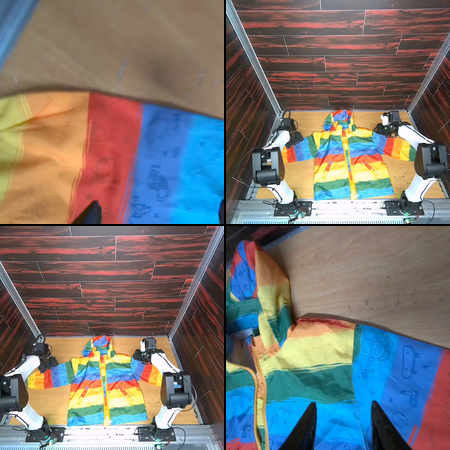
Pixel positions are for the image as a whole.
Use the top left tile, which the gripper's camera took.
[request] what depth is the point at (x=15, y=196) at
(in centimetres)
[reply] Approximately 18.8cm
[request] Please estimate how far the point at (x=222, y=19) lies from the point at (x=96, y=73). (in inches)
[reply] Approximately 5.9in
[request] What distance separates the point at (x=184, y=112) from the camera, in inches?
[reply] Approximately 6.1in
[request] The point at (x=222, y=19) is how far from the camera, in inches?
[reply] Approximately 5.9in
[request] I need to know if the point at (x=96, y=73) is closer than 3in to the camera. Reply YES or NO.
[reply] NO
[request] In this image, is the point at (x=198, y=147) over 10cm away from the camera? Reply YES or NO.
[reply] YES
